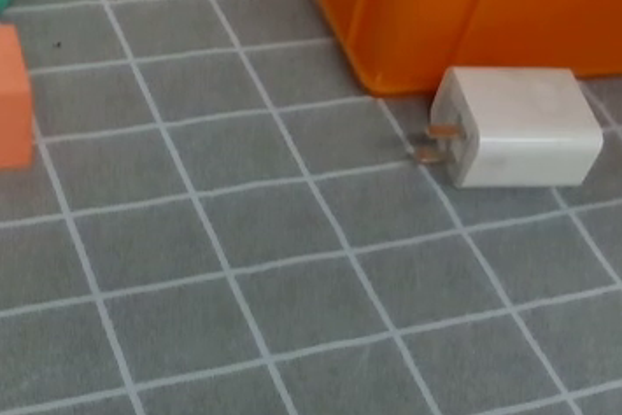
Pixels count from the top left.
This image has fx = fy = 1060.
Which way must the white adapter move to be centred horizontally in the photo, right or left?
Answer:
Left
Is the white adapter narrower than 0.03 m or not?
Answer:
No
